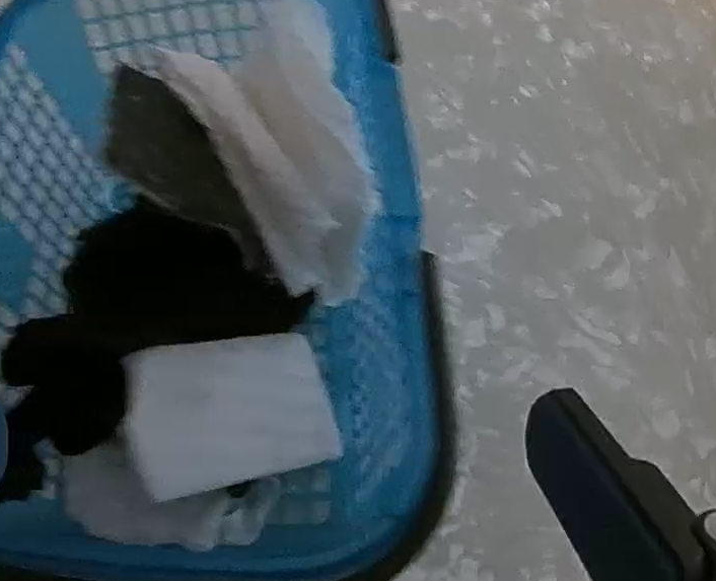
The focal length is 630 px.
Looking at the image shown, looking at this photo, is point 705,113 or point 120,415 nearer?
point 120,415

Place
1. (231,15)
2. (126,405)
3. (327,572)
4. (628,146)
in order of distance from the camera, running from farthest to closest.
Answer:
(628,146)
(231,15)
(126,405)
(327,572)

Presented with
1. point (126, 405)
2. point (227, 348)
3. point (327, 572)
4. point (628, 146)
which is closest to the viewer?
point (327, 572)

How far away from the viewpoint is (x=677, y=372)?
0.288 m

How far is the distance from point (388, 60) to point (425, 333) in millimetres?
105

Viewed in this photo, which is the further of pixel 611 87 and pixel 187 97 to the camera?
pixel 611 87

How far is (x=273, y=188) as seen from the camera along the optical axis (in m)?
0.218

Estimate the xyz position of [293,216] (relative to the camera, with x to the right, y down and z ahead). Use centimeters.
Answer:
(-2.3, -2.6, 21.7)

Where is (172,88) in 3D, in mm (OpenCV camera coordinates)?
(-73, -80, 231)

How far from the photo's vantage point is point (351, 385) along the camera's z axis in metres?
0.277

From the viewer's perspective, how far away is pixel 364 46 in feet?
0.720

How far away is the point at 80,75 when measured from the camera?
0.277 m

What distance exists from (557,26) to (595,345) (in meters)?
0.245

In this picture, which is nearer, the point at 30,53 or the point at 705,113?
the point at 30,53

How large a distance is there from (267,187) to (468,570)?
7.04 inches

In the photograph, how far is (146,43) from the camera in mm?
276

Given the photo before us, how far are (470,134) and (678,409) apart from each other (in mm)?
196

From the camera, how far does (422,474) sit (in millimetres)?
141

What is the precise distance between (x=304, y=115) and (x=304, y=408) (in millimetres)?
116

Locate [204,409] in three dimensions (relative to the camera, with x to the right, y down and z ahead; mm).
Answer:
(-54, 44, 217)

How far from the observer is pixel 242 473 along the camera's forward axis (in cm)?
21.8

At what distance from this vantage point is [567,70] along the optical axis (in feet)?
1.268

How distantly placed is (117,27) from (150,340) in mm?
160
